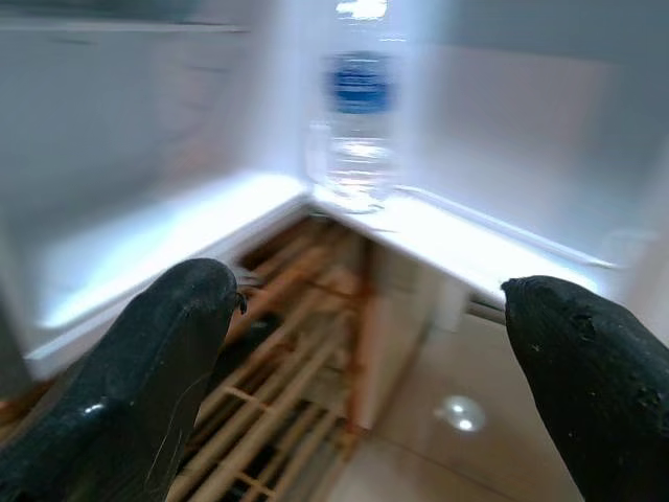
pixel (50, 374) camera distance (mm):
293
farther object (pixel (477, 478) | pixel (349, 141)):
pixel (477, 478)
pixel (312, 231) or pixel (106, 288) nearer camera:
pixel (106, 288)
